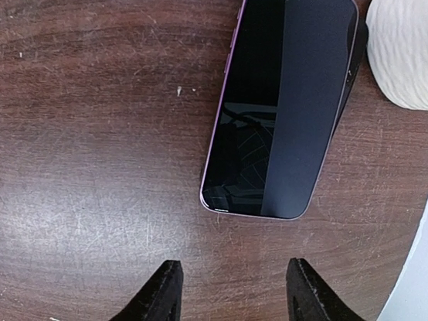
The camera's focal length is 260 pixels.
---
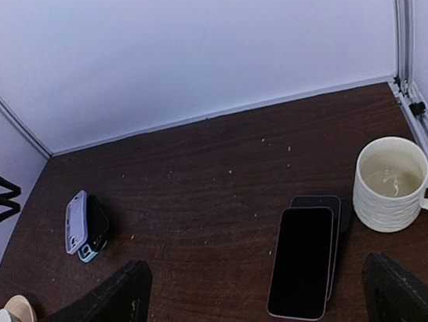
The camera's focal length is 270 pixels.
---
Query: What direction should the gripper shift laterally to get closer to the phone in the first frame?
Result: Right
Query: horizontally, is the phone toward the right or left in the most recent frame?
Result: Right
